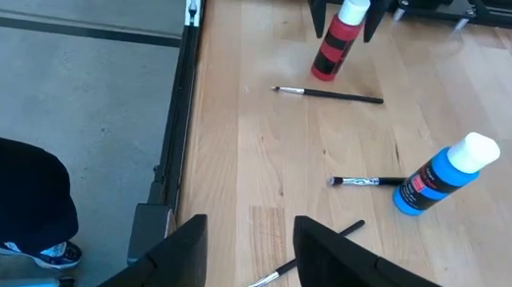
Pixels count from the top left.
1. To stop the red paint bottle located at [345, 28] from being pushed sideways into the blue bottle located at [449, 171], which side of the red paint bottle located at [345, 28] should a stopper go on, left or right, as the camera sees it?
right
2. If this image were projected onto a thin screen and watched from in front of the screen, would the red paint bottle located at [345, 28] appear to the left or right of the blue bottle located at [449, 171]?
left
3. Viewing this photo on a small screen that starts at the top and scrolls down, which of the blue bottle located at [449, 171] or the red paint bottle located at [345, 28] comes into view last?
the blue bottle
